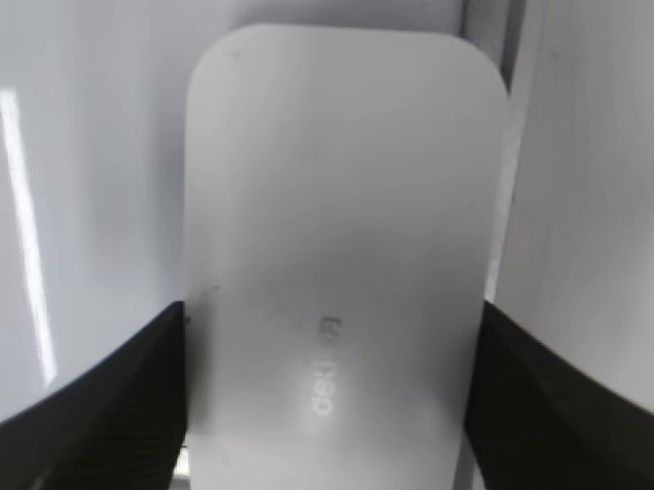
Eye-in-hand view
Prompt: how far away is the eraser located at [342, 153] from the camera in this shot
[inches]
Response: 3.8 inches

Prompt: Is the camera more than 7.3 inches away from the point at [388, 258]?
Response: no

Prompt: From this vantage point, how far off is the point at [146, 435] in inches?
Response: 3.4 inches

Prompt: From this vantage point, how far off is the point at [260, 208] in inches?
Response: 3.9 inches

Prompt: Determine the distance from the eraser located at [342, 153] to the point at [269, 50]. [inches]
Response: 0.9 inches

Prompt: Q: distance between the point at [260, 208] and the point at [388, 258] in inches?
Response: 1.1 inches

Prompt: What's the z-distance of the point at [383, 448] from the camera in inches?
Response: 4.3 inches

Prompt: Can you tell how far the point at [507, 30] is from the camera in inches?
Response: 4.9 inches

